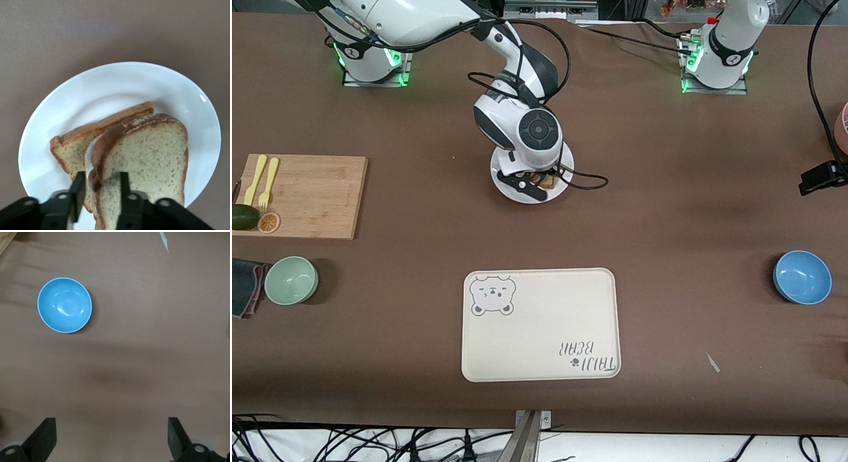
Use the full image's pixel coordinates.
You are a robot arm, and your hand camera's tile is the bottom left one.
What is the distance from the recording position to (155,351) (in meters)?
0.536

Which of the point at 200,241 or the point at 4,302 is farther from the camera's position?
the point at 4,302

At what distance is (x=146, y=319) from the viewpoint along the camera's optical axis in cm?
52.0

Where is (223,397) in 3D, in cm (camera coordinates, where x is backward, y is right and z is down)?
(-55.5, 33.2, 15.5)

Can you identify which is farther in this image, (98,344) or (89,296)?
(98,344)

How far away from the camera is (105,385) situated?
56.3 cm

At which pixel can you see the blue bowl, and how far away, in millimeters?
[65,305], 512 millimeters

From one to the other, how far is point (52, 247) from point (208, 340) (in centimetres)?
49.2

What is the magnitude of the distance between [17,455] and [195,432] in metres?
0.608

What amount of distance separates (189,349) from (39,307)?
417mm

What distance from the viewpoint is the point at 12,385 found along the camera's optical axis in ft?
1.892

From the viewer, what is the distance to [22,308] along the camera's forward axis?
531mm

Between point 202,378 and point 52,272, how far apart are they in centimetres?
51.7

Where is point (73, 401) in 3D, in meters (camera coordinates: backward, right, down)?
(-0.577, -0.124, 0.165)

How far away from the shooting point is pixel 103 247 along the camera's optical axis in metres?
0.491

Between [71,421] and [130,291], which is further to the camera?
[71,421]

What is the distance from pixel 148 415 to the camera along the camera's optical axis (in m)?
0.576

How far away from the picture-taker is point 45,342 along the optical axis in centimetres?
54.7
